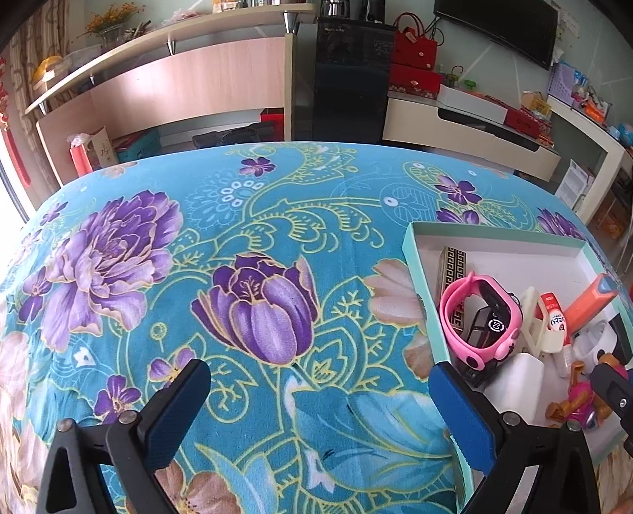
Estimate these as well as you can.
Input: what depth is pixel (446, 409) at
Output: about 8.1 cm
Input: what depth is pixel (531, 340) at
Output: about 12.4 cm
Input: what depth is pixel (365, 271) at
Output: about 20.1 cm
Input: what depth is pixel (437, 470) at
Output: about 10.0 cm
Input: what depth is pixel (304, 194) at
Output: about 25.9 cm
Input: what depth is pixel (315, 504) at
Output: about 8.9 cm
